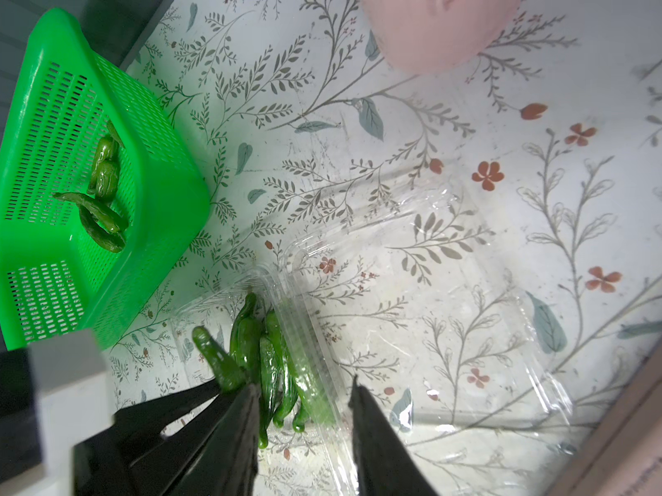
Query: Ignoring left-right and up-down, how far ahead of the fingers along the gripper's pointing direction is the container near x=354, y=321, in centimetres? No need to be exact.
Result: I'd say 12 centimetres.
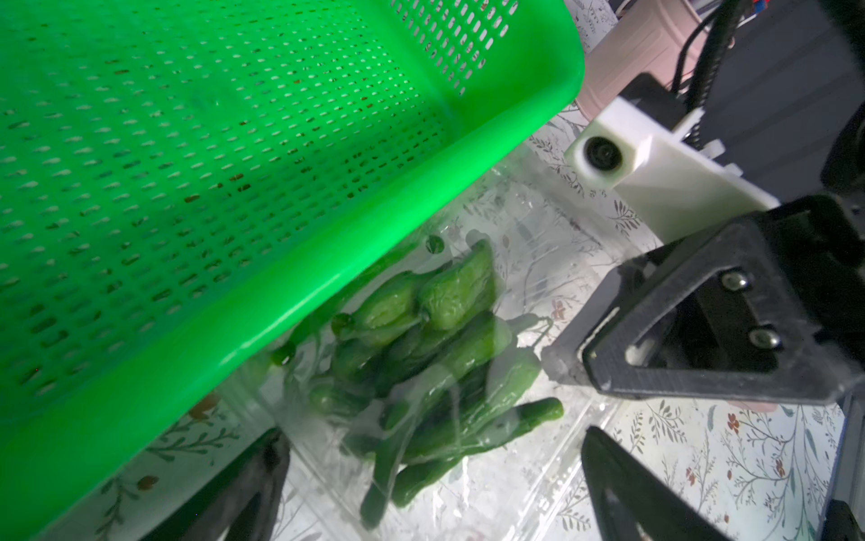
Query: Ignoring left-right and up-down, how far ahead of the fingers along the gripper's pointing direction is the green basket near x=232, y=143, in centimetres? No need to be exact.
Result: I'd say 12 centimetres.
